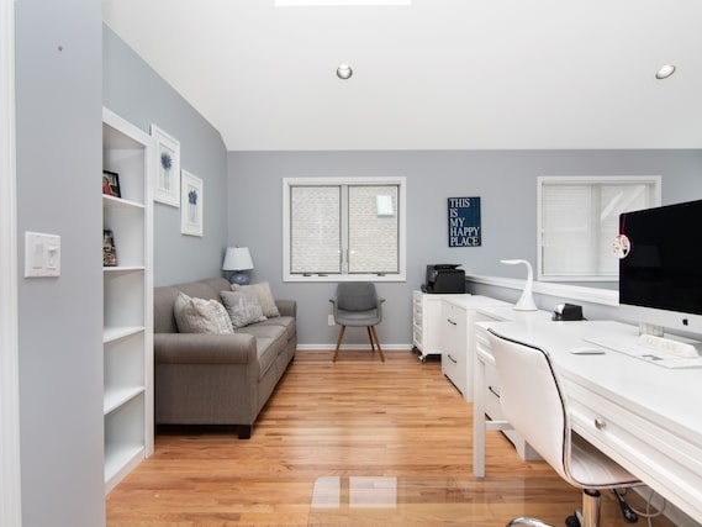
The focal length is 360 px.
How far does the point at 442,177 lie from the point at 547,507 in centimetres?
347

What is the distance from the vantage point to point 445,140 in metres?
4.20

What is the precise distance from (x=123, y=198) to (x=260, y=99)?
84.1 inches

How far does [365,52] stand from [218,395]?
2924 millimetres

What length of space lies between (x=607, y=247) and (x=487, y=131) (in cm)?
215

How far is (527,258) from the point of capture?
14.6 ft

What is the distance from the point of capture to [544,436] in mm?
1096

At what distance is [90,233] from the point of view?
1014 millimetres

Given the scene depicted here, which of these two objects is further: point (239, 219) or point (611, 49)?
point (239, 219)

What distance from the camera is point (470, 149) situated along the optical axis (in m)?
4.35

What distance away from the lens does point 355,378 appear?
3.30m

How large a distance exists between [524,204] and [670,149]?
1941 mm

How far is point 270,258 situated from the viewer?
14.1 feet

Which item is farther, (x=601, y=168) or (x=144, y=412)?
(x=601, y=168)

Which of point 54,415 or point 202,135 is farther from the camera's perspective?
point 202,135

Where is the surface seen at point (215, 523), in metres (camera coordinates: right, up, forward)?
(-0.58, -1.11, 1.49)

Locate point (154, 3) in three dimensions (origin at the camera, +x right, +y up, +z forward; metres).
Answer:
(-1.25, 1.66, 2.22)

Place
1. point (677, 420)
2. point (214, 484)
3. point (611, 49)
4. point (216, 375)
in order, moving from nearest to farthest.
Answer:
1. point (677, 420)
2. point (214, 484)
3. point (216, 375)
4. point (611, 49)

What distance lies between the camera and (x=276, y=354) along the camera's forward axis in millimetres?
2815

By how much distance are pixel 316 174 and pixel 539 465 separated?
3509 millimetres

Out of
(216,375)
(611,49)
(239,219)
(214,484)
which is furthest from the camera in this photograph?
(239,219)

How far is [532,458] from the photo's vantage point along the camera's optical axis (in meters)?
2.00

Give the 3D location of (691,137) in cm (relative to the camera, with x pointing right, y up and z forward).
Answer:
(404, 150, 439)
